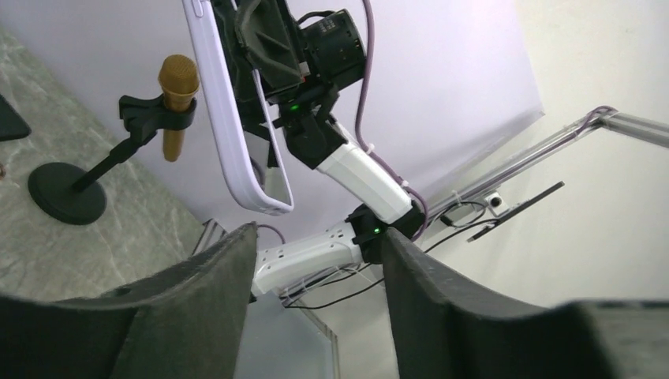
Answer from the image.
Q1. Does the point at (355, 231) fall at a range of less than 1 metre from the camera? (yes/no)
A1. yes

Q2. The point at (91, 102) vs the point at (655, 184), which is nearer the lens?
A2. the point at (91, 102)

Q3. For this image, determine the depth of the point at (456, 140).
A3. ~0.877 metres

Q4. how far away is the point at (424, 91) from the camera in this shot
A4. ~0.800 metres

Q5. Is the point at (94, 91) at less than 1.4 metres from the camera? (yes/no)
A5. yes

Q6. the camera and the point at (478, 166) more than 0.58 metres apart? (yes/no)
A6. yes

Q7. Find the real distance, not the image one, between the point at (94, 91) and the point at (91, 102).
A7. ~0.023 metres

